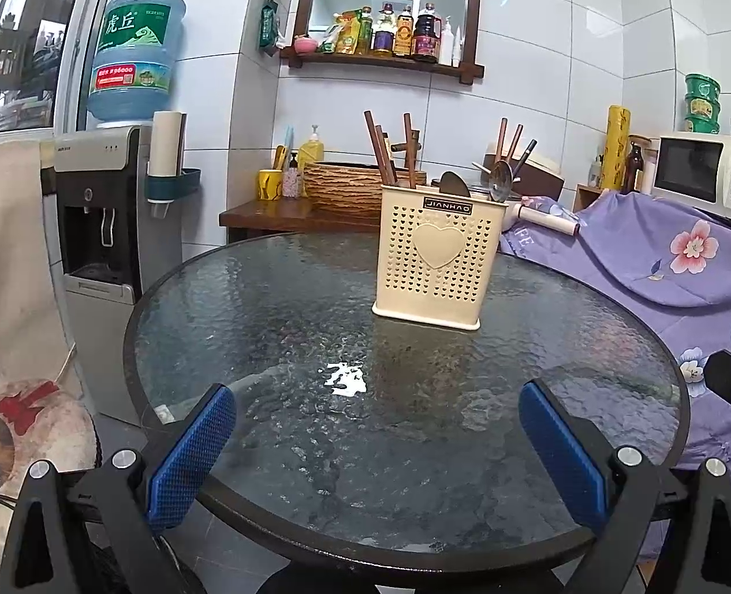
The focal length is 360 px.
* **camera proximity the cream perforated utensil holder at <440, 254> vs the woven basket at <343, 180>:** cream perforated utensil holder
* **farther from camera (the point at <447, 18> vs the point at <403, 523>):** point at <447, 18>
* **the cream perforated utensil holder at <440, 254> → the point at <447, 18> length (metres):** 1.278
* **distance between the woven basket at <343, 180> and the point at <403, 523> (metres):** 0.880
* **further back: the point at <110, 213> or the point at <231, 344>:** point at <110, 213>
